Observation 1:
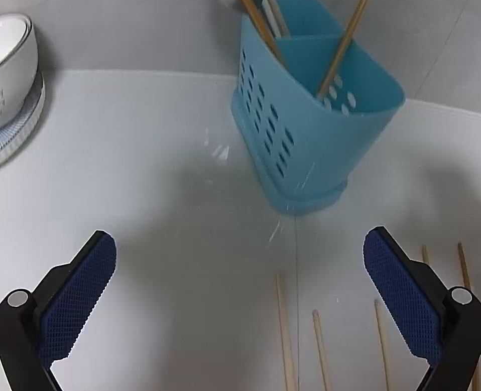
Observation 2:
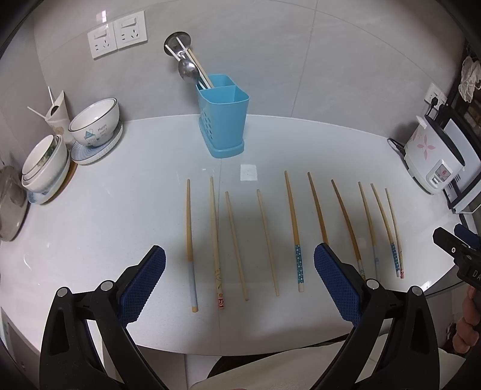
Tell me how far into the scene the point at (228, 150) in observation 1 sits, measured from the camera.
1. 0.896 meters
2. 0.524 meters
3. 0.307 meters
3. 0.307 meters
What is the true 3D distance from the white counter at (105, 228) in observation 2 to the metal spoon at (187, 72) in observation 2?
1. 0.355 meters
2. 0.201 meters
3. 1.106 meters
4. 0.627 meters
1. 0.355 meters
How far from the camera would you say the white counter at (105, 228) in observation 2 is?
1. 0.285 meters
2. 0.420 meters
1. 0.285 meters
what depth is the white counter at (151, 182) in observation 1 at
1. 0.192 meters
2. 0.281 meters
2. 0.281 meters
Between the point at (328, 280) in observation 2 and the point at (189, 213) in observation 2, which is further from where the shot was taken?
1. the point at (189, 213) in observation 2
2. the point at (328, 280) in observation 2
1. the point at (189, 213) in observation 2
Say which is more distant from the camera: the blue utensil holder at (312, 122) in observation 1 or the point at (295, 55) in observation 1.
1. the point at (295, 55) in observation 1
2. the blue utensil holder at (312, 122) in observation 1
1. the point at (295, 55) in observation 1
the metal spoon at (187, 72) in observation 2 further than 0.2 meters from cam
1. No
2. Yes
2. Yes
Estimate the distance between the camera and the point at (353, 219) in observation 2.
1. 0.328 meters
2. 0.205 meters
1. 0.328 meters
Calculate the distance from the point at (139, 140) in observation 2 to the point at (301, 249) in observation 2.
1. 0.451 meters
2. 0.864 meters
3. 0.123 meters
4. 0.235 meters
1. 0.451 meters
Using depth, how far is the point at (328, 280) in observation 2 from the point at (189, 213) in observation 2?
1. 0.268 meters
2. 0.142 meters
1. 0.268 meters
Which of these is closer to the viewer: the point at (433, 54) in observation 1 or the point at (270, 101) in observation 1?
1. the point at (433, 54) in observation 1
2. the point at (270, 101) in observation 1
2. the point at (270, 101) in observation 1
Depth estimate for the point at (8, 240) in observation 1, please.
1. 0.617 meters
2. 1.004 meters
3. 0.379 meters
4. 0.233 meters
4. 0.233 meters
